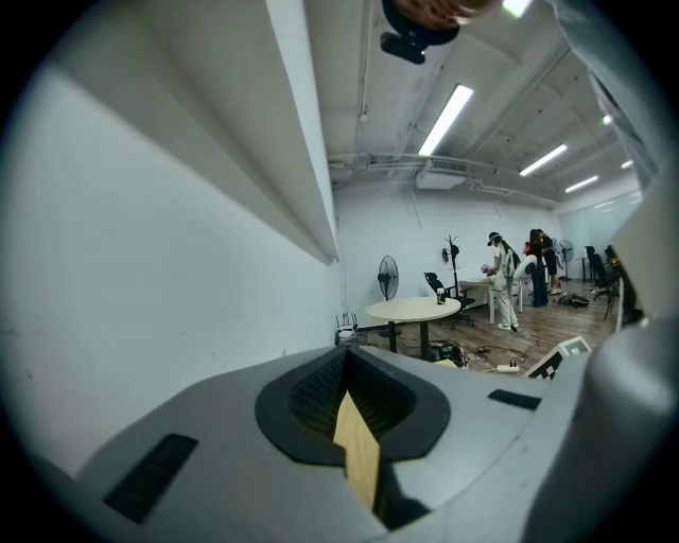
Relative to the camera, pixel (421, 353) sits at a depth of 1.38 metres.
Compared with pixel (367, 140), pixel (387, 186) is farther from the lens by 1.10 metres.
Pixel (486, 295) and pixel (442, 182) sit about 2.79 metres from each other.
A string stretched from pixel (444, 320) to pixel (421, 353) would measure 2.05 metres.
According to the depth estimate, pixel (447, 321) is 2.83 metres from the camera.
